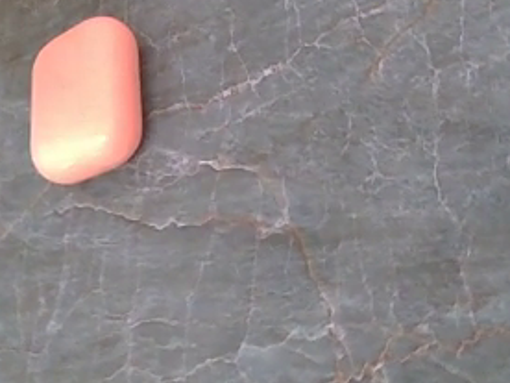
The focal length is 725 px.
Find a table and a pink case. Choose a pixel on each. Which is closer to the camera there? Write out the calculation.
Table: at (501, 149), depth ≈ 18.9 cm
Pink case: at (85, 100), depth ≈ 25.2 cm
Compare the depths: 18.9 < 25.2
Closer: table
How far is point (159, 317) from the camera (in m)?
0.23
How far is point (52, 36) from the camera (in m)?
0.30
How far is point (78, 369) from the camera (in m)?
0.24
